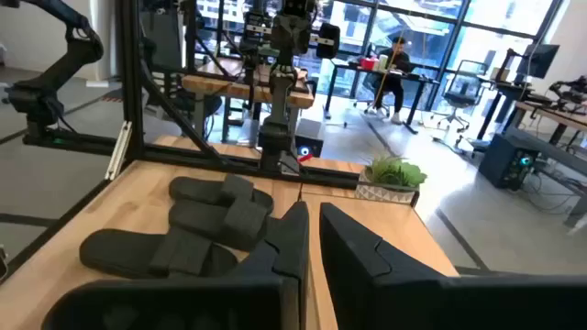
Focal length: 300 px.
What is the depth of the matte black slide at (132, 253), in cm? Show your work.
Actual span ≈ 23.1 cm
Edge pixels: (80, 255), (229, 251)
Span in pixels = √((229 - 80)² + (255 - 251)²) = 149 px
Depth = focal length · actual span / span in pixels = 300 · 23.1 / 149 = 46.5 cm
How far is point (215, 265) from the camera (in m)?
0.48
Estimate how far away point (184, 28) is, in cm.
199.1
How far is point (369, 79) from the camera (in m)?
4.76
